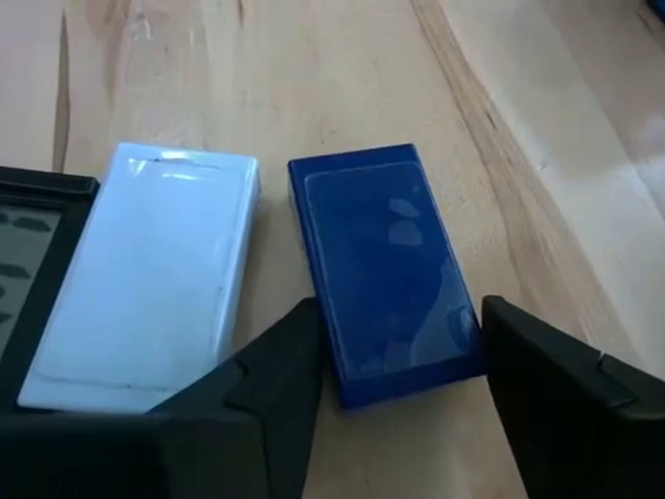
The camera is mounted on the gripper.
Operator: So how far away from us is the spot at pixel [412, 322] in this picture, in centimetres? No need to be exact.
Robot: Close to 10 centimetres.
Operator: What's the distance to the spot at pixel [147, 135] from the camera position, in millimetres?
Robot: Around 134 millimetres.
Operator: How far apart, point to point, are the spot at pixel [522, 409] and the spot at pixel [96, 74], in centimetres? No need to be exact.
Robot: About 15 centimetres apart.
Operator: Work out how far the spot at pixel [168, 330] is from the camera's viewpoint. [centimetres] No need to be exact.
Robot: Its depth is about 10 centimetres.
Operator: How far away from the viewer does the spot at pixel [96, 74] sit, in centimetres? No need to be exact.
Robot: Looks like 14 centimetres.
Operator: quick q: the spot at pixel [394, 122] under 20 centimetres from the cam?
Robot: yep
